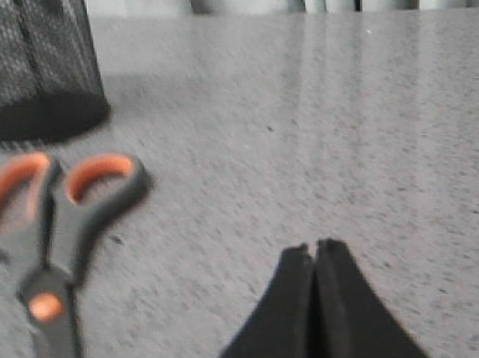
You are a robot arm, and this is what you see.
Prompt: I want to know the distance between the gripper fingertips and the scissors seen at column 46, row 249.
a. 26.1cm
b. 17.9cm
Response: b.

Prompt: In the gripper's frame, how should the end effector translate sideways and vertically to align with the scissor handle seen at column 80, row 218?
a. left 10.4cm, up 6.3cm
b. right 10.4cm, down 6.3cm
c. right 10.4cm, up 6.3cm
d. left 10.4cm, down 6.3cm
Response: d.

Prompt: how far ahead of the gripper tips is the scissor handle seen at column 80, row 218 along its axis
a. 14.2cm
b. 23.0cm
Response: a.

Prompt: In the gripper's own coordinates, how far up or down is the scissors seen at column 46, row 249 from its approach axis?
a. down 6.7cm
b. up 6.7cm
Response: a.

